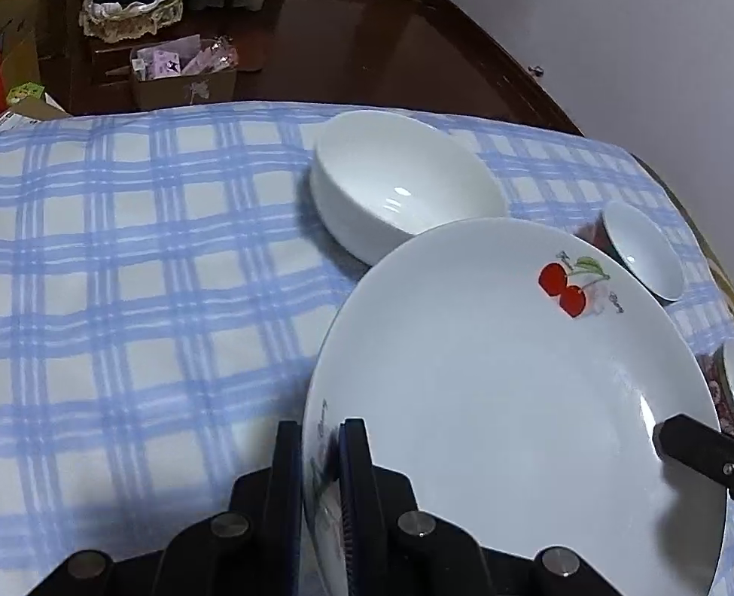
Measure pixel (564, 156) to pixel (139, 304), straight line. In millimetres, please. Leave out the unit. 470
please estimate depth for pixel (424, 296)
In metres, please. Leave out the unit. 0.162
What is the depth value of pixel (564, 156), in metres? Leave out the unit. 0.492
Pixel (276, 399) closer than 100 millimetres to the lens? no
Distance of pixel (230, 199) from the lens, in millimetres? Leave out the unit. 309
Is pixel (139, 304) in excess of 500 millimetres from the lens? no
